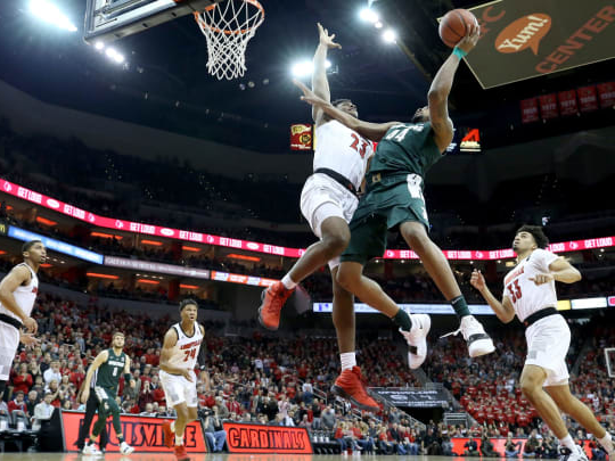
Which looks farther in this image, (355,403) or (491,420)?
(491,420)

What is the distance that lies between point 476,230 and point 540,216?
152 inches

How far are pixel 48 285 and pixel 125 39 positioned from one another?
11.9m

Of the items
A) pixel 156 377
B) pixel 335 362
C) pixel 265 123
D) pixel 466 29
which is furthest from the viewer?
pixel 265 123

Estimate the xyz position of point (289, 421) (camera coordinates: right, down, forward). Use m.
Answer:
(-0.49, 5.33, 16.26)

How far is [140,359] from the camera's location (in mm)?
20492

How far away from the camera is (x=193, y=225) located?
111 ft

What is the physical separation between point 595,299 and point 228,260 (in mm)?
21091

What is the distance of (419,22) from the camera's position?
428 inches

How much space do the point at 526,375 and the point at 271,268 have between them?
32.0m

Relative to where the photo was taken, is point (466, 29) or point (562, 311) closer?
point (466, 29)

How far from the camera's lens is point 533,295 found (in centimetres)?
568

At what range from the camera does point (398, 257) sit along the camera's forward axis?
34.4 meters

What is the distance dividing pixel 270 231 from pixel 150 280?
25.2ft

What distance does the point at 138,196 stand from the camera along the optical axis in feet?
109

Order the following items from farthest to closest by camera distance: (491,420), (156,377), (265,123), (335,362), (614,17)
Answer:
(265,123) → (335,362) → (491,420) → (156,377) → (614,17)

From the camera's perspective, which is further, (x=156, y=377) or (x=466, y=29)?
(x=156, y=377)

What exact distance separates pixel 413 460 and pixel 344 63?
19707mm

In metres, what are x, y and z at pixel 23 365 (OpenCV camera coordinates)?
(-6.19, 2.95, 12.79)

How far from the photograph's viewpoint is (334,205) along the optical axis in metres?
4.40

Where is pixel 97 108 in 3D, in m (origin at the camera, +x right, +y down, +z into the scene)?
(-11.98, -6.95, 33.42)

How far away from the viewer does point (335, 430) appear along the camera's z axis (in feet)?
56.5

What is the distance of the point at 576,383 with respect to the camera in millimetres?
26809
